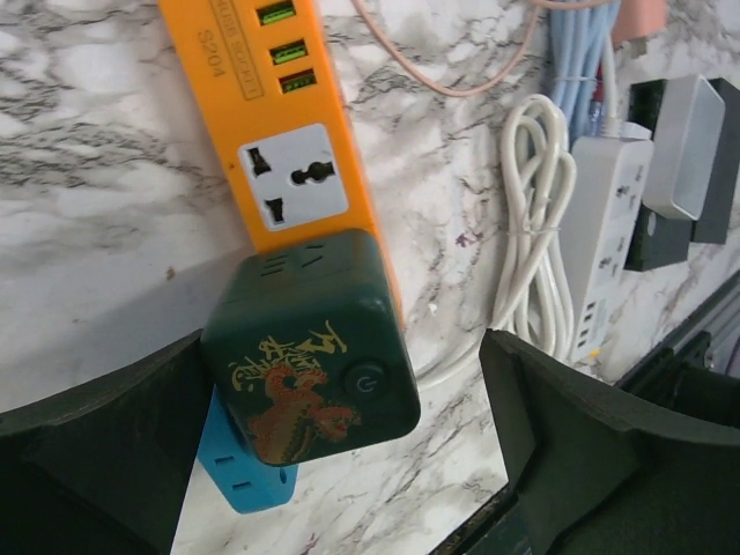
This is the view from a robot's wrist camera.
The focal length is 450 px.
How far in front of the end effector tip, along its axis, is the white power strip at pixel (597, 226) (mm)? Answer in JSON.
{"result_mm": 134}
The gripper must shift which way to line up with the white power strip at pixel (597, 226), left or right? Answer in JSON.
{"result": "right"}
